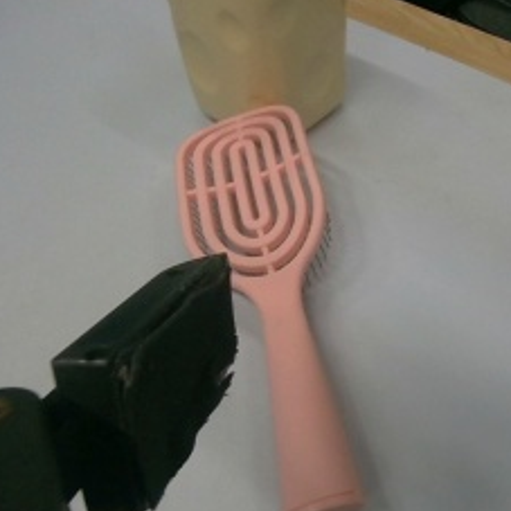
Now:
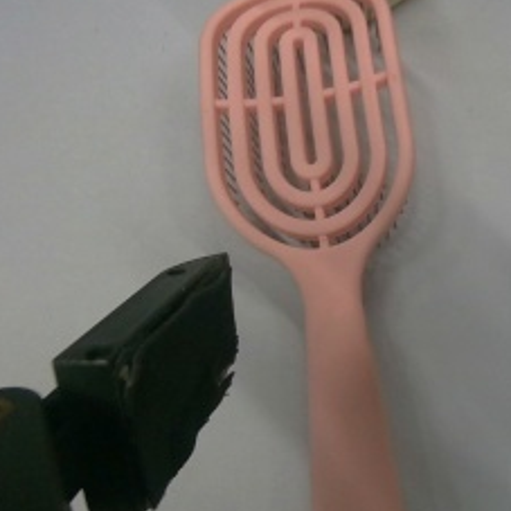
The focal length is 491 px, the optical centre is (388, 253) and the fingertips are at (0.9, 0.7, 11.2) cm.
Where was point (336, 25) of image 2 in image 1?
[266, 135]
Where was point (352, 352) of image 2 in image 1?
[302, 350]
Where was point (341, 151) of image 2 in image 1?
[275, 209]
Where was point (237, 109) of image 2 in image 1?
[202, 194]
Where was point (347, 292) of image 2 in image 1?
[293, 304]
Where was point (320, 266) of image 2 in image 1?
[270, 287]
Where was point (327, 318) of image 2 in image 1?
[280, 326]
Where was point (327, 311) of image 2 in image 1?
[279, 321]
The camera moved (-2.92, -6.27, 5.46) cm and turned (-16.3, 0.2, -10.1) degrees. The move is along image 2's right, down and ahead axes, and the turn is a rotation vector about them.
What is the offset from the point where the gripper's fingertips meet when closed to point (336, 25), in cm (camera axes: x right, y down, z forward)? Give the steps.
Match in image 1: (266, 135)
Lens distortion: small
Corrected for the turn = (266, 135) rotated by (16.3, -0.2, 10.1) degrees = (287, -51)
Shift in y = -51 − 25 = -76 px
Pixels from centre = -51 − 253 = -304 px
Depth = (focal length × move down − pixels from centre × move ahead) / shift = (491 × (-6.27) − (-304) × 5.46) / (-76) = (-3078.57 − (-1659.84)) / (-76) = -1418.73 / (-76) = 18.7 cm
Right of the camera = (x − centre x) × depth / focal length = (336 − 388) × 18.7 / 491 = -2.0 cm
Down from the camera = (y − centre y) × depth / focal length = (25 − 253) × 18.7 / 491 = -8.7 cm
From the fingertips = (right, down, depth) − fingertips = (-2.0, -8.7, 18.7) − (0.9, 0.7, 11.2) = (-2.9, -9.4, 7.5) cm
Between the fingers? no
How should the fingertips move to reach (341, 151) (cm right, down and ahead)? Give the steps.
Match in image 1: (275, 209)
Lens distortion: small
Corrected for the turn = (275, 209) rotated by (16.3, -0.2, 10.1) degrees = (288, 39)
Shift in y = 39 − 151 = -112 px
Pixels from centre = 39 − 253 = -214 px
Depth = (focal length × move down − pixels from centre × move ahead) / shift = (491 × (-6.27) − (-214) × 5.46) / (-112) = (-3078.57 − (-1168.44)) / (-112) = -1910.13 / (-112) = 17.1 cm
Right of the camera = (x − centre x) × depth / focal length = (341 − 388) × 17.1 / 491 = -1.6 cm
Down from the camera = (y − centre y) × depth / focal length = (151 − 253) × 17.1 / 491 = -3.6 cm
From the fingertips = (right, down, depth) − fingertips = (-1.6, -3.6, 17.1) − (0.9, 0.7, 11.2) = (-2.5, -4.3, 5.9) cm
Between the fingers? no
